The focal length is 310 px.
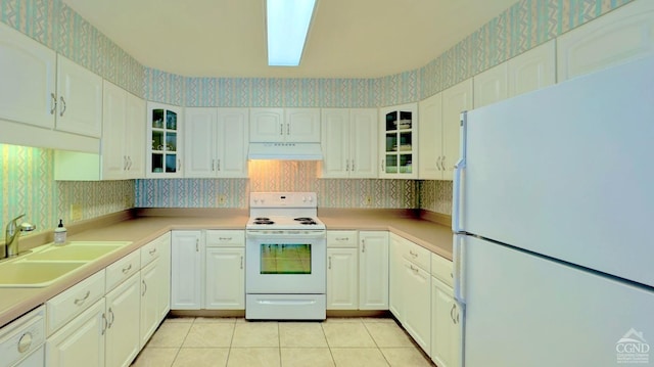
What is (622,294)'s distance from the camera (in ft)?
2.48

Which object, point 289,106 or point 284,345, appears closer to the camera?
point 284,345

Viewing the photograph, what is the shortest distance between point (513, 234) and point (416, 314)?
5.07ft

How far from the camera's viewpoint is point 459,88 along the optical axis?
2.38 meters

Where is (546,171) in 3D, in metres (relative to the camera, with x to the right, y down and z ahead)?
(0.68, -0.04, 0.96)

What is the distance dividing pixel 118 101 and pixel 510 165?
9.27ft

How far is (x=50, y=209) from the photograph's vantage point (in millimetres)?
2152

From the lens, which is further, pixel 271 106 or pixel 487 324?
pixel 271 106

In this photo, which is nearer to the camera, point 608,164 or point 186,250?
point 608,164

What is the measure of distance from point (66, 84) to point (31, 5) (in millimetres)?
416

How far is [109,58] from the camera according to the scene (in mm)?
2457

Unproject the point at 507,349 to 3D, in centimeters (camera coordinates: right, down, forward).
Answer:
(65, 60, 112)

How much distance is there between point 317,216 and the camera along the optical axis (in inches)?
138

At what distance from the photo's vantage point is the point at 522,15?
1.83 meters

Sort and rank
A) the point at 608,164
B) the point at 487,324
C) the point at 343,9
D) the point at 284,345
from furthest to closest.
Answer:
the point at 284,345, the point at 343,9, the point at 487,324, the point at 608,164

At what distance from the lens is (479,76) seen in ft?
7.07

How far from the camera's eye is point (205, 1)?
1879 millimetres

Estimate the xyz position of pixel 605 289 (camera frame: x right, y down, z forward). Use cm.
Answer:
(71, 27, 79)

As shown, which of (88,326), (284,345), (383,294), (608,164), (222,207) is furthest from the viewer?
(222,207)

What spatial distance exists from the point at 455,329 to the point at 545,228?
1.19 meters

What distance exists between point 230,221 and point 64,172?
137 centimetres

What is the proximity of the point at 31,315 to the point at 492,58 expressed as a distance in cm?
278

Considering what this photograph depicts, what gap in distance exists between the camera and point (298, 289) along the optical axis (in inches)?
114
